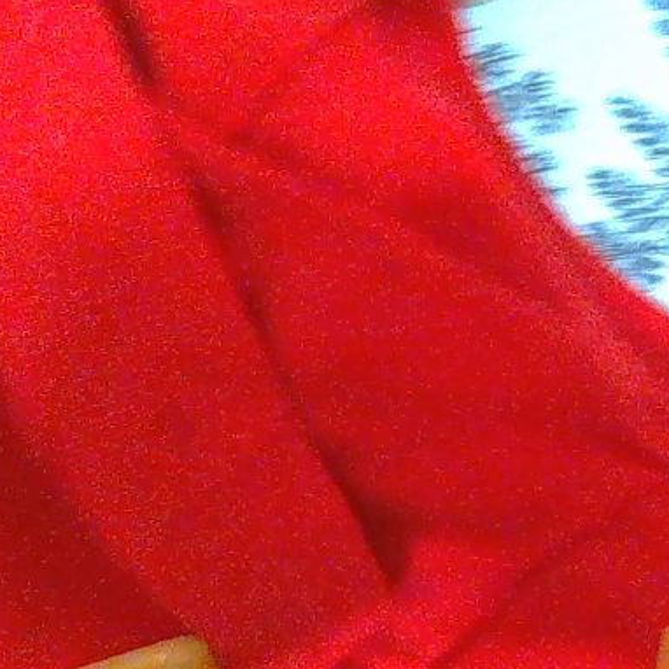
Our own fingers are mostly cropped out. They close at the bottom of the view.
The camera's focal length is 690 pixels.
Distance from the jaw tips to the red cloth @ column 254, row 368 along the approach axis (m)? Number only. 0.025
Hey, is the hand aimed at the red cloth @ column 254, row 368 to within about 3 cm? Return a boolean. False
